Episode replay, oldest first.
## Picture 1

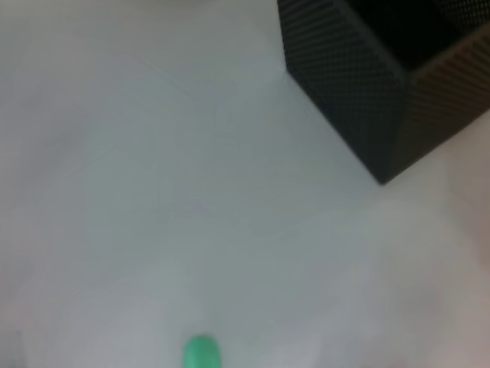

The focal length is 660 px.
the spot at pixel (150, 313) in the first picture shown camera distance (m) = 0.276
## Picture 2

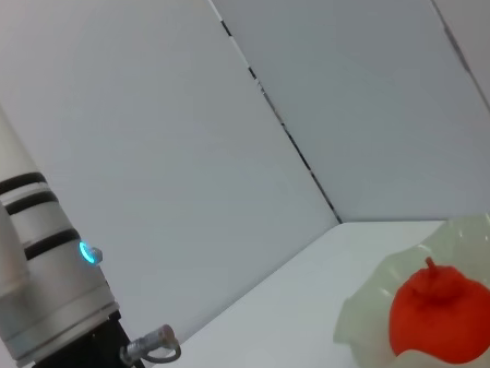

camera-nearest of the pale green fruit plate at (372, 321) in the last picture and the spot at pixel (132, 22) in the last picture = pale green fruit plate at (372, 321) in the last picture
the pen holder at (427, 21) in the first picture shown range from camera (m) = 0.289
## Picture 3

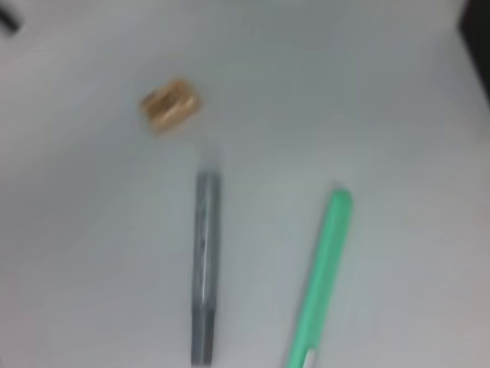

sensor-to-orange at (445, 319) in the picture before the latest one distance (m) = 0.473
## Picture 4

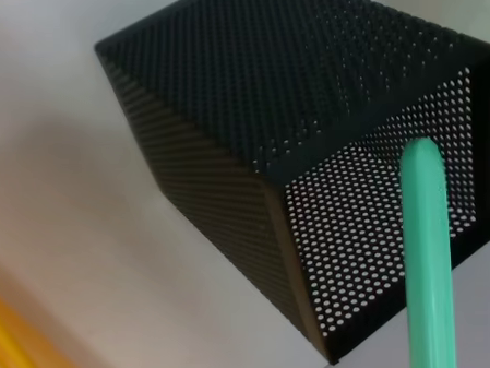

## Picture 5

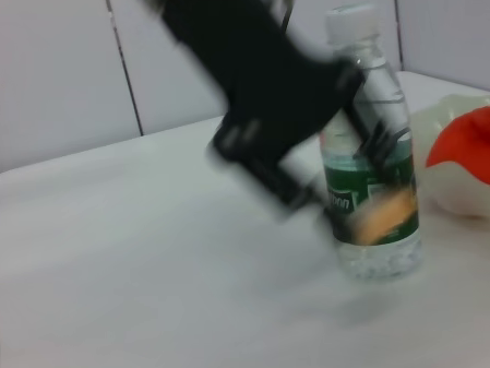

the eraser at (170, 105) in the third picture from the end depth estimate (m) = 0.400
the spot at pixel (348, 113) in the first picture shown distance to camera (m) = 0.251
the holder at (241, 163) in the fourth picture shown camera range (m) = 0.157
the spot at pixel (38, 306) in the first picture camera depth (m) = 0.284
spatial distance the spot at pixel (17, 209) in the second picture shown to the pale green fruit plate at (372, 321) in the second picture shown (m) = 0.318
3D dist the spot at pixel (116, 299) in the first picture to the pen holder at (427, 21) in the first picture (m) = 0.180
